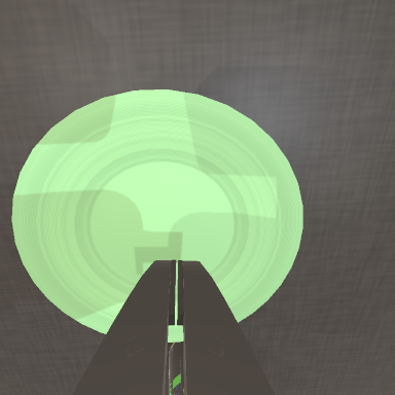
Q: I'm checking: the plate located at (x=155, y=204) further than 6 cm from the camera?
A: yes
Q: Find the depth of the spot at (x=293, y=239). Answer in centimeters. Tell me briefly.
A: It's 12.4 cm away.
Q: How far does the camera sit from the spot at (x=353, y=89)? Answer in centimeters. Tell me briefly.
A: The spot at (x=353, y=89) sits about 11.6 cm away.
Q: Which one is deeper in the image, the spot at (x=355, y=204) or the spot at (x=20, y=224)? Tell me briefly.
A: The spot at (x=355, y=204) is more distant.
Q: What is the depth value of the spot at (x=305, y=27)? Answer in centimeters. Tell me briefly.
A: I'd estimate 10.3 cm.
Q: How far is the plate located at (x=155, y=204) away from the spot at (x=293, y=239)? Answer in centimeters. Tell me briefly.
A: Around 7.7 cm.
